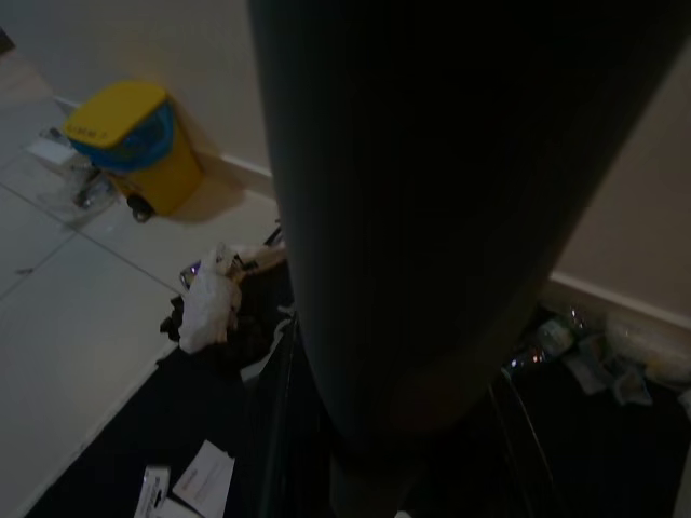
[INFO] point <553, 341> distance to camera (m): 0.569
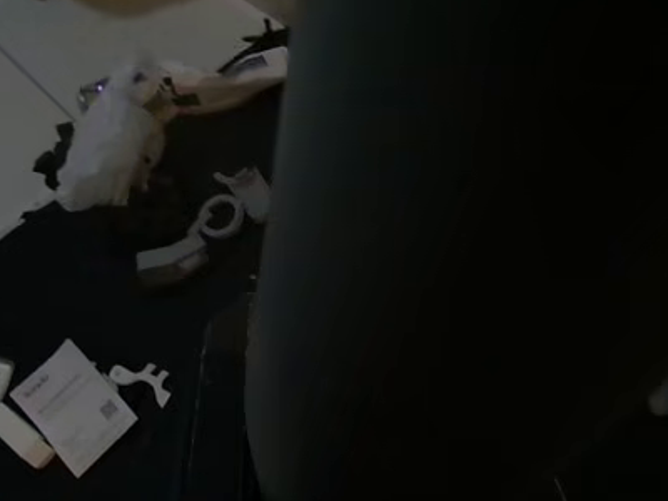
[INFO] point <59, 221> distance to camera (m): 0.688
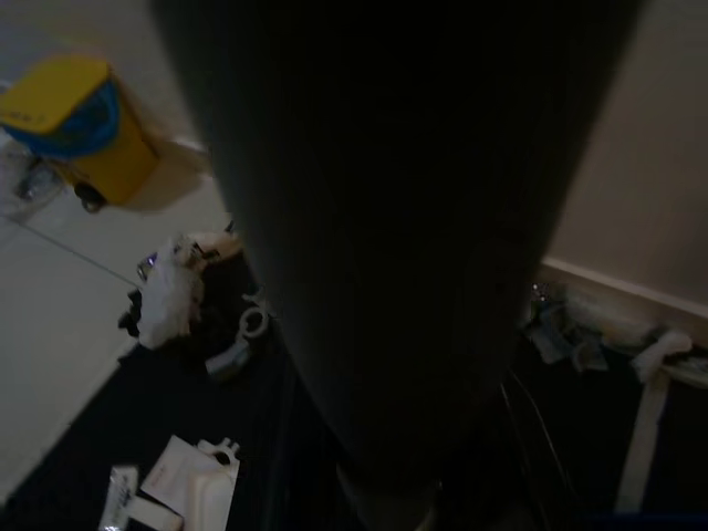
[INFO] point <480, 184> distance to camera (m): 0.041
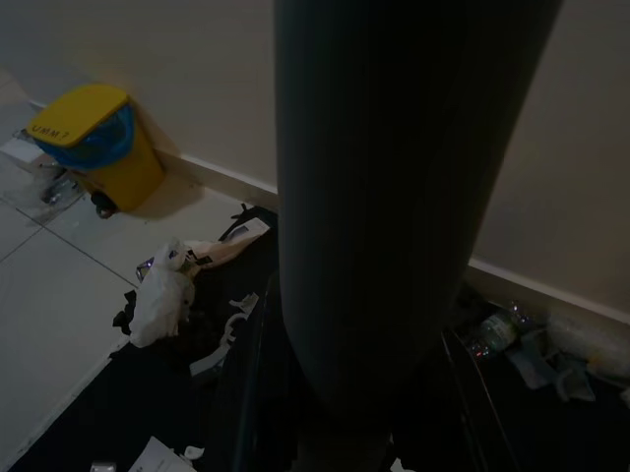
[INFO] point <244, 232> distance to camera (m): 0.724
